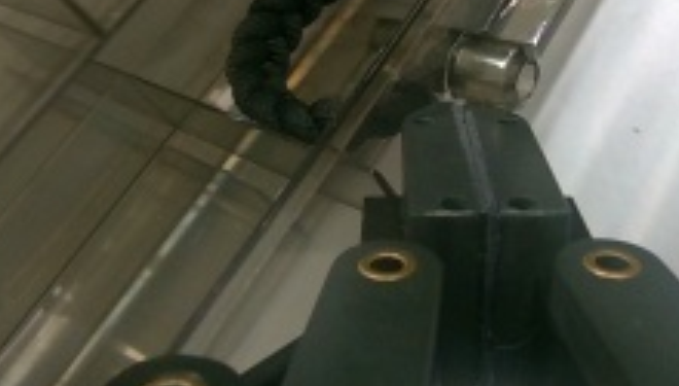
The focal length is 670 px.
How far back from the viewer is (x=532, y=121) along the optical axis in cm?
15.6

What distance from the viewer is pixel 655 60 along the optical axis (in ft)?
0.49

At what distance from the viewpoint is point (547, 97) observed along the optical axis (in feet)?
0.52

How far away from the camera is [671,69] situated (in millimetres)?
147

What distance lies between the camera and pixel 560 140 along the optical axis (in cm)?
15.1
